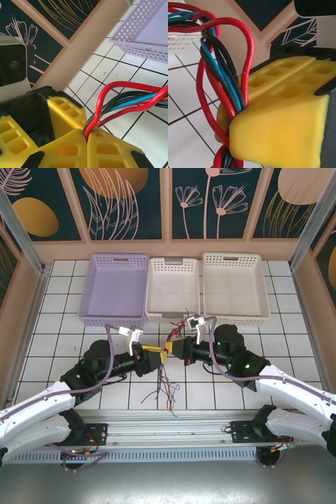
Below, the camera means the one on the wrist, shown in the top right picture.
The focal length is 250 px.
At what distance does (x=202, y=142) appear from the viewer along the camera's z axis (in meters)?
0.423

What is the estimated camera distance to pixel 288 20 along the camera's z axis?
701mm

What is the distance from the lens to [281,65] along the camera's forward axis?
0.137 meters

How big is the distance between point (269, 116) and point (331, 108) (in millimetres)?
25

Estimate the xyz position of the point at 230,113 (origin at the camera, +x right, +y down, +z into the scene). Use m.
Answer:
(-0.008, 0.011, 0.094)

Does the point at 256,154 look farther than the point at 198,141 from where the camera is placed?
No

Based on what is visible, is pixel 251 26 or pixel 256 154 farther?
pixel 251 26

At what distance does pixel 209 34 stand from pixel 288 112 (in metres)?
0.048

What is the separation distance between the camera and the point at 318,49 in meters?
0.151

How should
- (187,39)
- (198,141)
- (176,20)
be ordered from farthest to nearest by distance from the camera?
(187,39)
(198,141)
(176,20)

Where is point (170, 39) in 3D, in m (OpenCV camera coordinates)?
(-0.148, -0.081, 0.449)

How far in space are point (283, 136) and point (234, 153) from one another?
0.064ft

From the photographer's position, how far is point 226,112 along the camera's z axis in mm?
97

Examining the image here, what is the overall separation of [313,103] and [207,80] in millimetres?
489

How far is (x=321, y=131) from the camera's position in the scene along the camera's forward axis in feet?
0.314

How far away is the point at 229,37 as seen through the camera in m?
0.759

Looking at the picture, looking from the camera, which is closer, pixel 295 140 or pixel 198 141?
pixel 295 140

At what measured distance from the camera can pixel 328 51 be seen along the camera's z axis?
14.5cm

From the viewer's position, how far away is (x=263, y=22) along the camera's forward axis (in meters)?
0.724

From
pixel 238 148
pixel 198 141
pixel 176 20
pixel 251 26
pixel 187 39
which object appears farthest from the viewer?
pixel 251 26

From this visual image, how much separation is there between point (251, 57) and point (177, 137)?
322mm

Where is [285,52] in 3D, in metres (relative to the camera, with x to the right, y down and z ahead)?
(0.021, -0.020, 0.166)

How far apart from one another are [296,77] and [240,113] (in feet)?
0.117
